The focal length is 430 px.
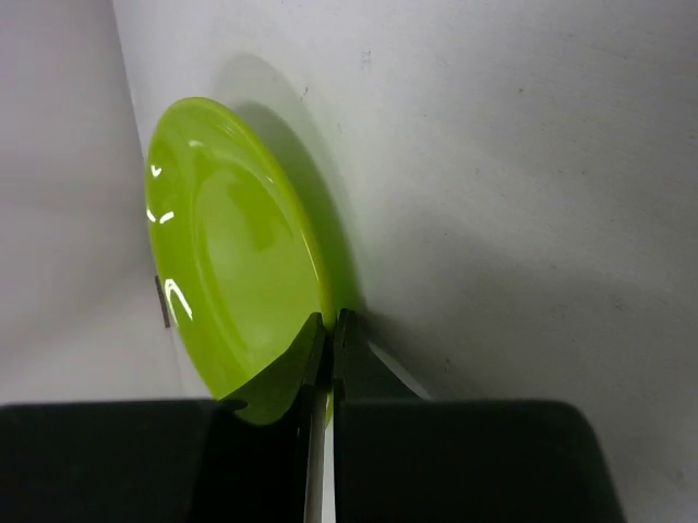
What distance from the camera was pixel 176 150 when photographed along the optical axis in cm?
20.1

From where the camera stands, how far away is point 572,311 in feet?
0.251

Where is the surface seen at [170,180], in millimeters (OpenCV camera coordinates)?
(-92, -43, 220)

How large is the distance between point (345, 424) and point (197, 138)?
0.588ft

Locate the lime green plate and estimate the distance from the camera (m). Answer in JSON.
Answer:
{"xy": [229, 262], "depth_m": 0.211}

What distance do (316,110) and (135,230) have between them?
1.504 ft

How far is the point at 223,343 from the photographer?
0.236m

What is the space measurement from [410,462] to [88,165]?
520 millimetres

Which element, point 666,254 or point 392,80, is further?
point 392,80

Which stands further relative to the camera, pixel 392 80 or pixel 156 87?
pixel 156 87

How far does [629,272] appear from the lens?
2.60 inches

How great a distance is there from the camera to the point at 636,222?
0.063 meters

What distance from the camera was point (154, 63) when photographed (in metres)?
0.299

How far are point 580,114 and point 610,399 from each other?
0.049 m

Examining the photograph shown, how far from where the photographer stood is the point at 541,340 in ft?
0.275

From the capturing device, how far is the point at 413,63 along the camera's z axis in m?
0.092

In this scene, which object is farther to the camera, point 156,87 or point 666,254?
point 156,87

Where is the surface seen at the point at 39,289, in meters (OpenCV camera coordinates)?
(-0.360, 0.028, 0.493)

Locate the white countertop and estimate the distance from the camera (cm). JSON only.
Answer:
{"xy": [524, 165], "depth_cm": 7.6}
